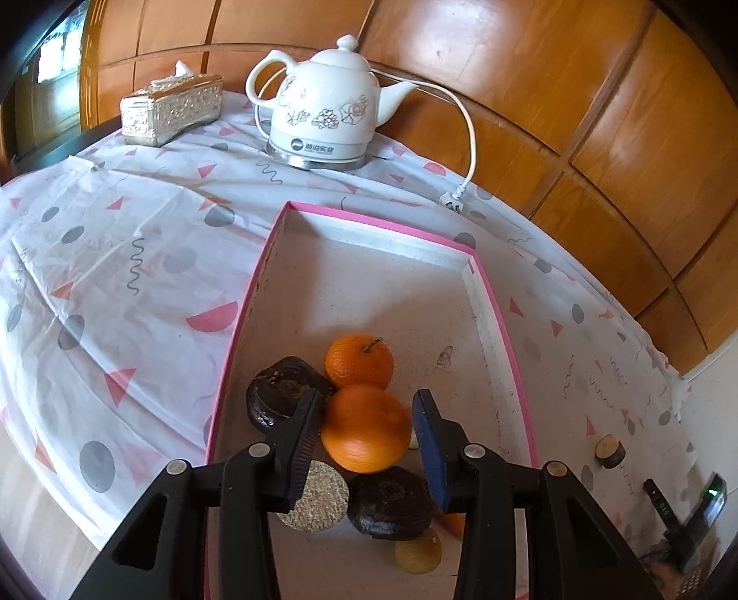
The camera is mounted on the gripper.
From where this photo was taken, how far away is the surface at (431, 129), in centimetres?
38.0 cm.
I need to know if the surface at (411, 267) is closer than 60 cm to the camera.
Yes
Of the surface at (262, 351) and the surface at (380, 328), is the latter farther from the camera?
Yes
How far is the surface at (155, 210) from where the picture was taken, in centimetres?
21.0 cm or so.
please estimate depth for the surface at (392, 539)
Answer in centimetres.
I'd estimate 10.5 cm.
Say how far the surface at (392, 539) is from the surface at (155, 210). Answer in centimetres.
About 32.7 cm.
